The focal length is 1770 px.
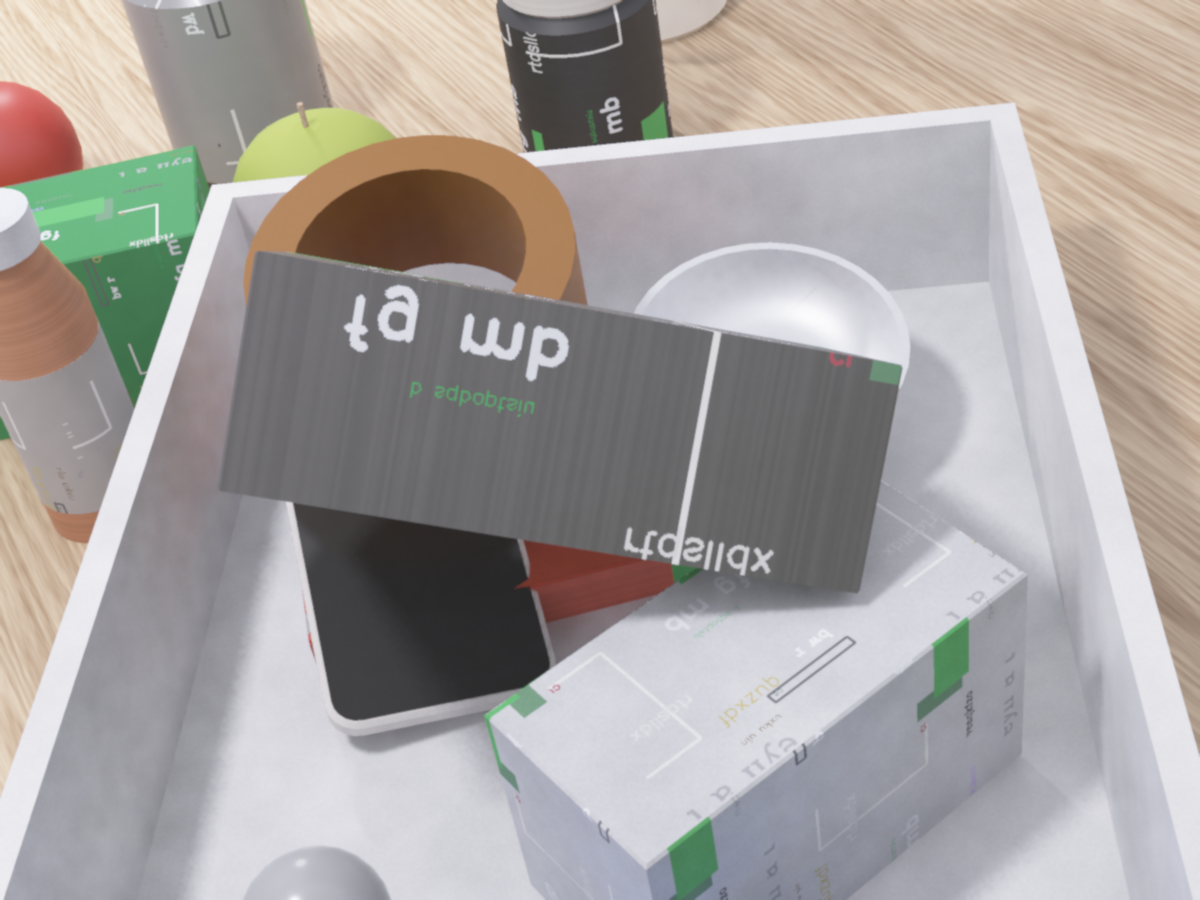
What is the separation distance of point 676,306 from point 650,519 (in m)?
0.19

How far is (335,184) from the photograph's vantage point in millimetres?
586

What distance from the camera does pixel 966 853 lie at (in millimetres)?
490

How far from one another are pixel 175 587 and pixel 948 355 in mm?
288

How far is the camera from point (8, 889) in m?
0.44

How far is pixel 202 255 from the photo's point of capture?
0.64m

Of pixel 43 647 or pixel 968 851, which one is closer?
pixel 968 851

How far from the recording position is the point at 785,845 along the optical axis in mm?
447

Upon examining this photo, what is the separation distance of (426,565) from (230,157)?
30.3 centimetres

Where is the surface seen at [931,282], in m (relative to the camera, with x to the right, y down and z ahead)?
(0.128, -0.064, 0.680)

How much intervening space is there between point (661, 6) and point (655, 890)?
528mm

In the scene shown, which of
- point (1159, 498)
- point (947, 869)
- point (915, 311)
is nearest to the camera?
point (947, 869)

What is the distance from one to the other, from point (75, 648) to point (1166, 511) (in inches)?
13.61

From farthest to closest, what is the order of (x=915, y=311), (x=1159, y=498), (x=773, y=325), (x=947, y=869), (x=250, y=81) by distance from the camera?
(x=250, y=81), (x=915, y=311), (x=773, y=325), (x=1159, y=498), (x=947, y=869)

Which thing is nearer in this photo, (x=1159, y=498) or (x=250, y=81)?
(x=1159, y=498)

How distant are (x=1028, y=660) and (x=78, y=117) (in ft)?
1.87

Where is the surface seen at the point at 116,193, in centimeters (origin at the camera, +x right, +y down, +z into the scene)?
(-18.6, -9.9, 67.9)

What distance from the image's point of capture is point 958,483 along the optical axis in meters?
0.60

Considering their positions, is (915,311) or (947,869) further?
(915,311)

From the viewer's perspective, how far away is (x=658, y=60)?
74.5cm

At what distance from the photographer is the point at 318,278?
43.5cm

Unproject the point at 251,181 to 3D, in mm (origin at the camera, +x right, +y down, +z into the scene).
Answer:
(-132, -102, 669)

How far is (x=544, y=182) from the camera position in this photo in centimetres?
57.6
